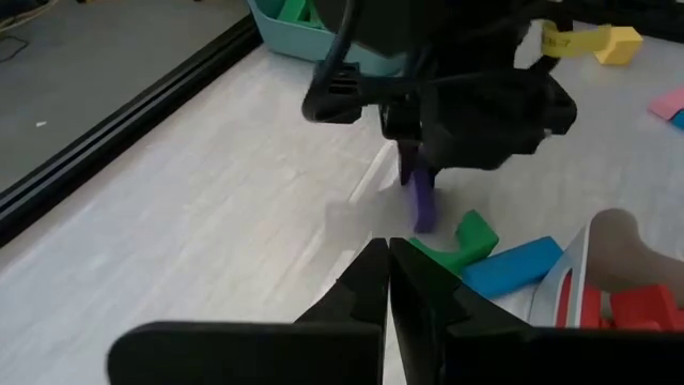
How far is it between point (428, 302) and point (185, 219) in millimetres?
276

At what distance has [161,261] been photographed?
27.3cm

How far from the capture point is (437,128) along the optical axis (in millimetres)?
185

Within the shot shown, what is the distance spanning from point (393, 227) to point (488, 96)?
0.138m

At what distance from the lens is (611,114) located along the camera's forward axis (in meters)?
0.382

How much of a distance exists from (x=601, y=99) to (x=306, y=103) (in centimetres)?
36.7

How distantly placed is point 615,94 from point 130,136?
21.36 inches

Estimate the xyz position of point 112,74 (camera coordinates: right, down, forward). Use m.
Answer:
(-1.404, -0.735, 2.069)

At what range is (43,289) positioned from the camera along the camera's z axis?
0.849ft

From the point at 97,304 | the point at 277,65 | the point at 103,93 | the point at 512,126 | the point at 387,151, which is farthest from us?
the point at 103,93

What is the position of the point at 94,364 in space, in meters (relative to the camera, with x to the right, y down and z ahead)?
(-0.167, 0.112, 0.228)

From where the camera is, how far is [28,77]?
2042 millimetres

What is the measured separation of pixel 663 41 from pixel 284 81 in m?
0.521

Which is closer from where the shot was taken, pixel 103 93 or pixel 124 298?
pixel 124 298

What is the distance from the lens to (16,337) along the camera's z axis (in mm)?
238

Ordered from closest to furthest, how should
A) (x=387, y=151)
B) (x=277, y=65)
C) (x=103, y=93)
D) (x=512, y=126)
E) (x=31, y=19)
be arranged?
(x=512, y=126) < (x=387, y=151) < (x=277, y=65) < (x=103, y=93) < (x=31, y=19)

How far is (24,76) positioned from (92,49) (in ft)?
1.332

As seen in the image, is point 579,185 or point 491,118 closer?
point 491,118

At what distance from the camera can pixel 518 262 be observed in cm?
25.2

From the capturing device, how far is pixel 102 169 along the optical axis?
0.330 meters

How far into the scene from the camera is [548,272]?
24.1cm

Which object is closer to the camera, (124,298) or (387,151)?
(124,298)

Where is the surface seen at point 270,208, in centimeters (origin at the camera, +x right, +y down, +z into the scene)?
(-6.5, 1.0, 30.4)
